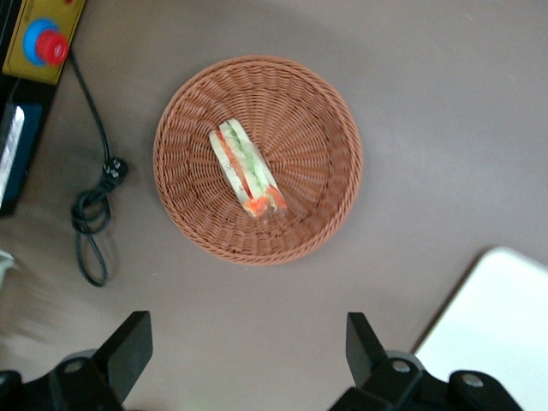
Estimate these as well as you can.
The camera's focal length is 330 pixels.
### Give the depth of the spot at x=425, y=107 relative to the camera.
roughly 0.492 metres

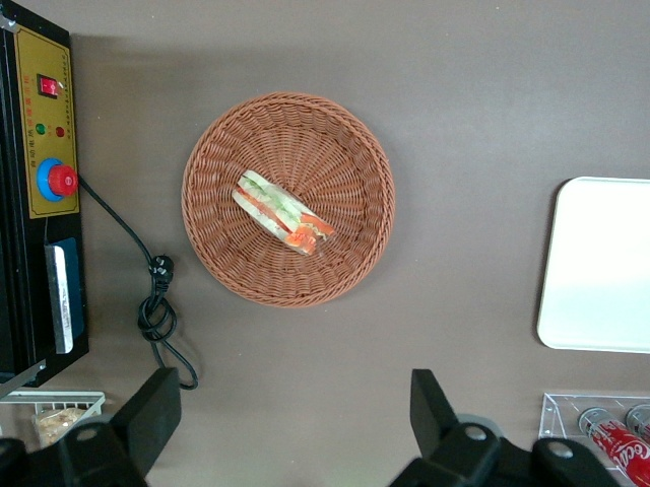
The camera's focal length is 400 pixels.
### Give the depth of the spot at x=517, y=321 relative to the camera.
roughly 0.614 metres

